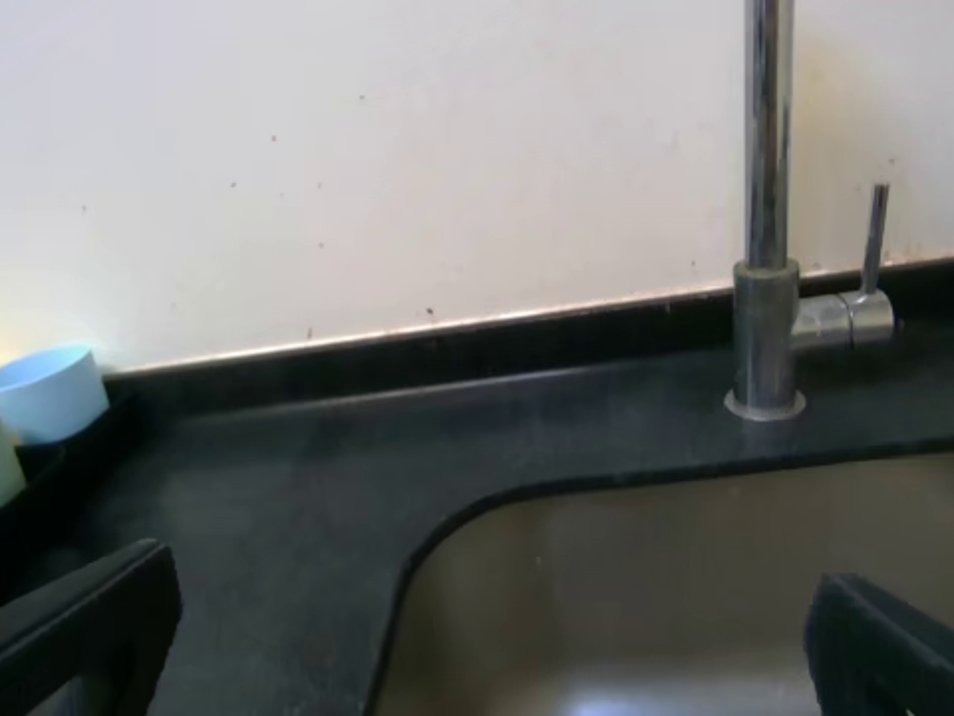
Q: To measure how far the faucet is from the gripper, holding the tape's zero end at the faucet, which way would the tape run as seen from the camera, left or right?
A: Left.
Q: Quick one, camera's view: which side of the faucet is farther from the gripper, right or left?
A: Right.
